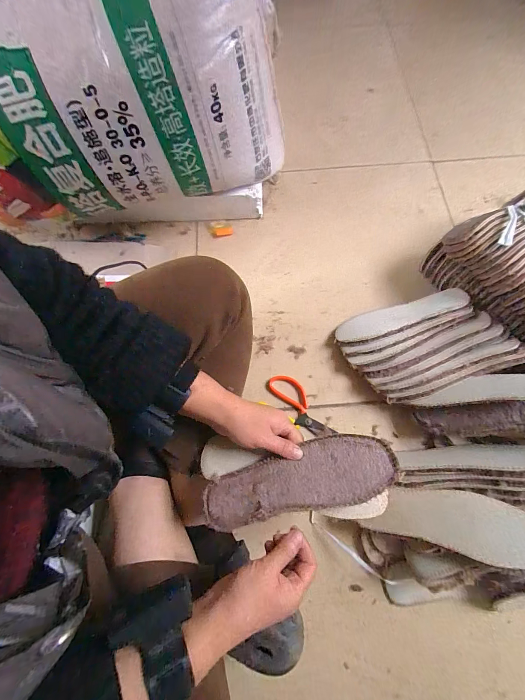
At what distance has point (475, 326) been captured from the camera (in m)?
0.53

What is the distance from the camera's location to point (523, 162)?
30.56 inches

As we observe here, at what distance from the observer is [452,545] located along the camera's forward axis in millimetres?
397

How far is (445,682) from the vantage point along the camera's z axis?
42.6cm

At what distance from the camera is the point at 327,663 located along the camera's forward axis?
0.44m

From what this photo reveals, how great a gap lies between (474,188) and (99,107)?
0.83m

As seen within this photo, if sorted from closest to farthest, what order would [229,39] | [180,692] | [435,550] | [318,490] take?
[180,692], [318,490], [435,550], [229,39]

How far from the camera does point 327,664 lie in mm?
437

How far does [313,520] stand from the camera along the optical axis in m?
0.50

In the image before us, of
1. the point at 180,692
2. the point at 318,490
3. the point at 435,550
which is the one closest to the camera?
the point at 180,692

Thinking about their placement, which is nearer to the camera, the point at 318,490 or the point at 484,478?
the point at 318,490

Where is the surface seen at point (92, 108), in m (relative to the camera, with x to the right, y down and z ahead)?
(-0.248, -0.353, 0.457)

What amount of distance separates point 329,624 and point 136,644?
13.24 inches

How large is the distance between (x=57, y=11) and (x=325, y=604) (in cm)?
93.9

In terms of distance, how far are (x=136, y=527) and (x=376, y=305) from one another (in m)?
0.58

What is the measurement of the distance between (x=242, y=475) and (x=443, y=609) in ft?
1.31

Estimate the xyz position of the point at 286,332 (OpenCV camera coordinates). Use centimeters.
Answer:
(5.2, -3.6, 63.5)

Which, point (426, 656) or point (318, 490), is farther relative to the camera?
point (426, 656)

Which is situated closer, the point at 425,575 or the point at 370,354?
the point at 425,575

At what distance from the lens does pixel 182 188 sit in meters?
0.61

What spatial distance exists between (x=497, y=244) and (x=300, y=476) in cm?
51.6

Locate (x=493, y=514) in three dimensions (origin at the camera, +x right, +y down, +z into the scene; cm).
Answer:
(32.2, 22.9, 40.3)

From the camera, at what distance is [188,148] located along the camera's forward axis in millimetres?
530
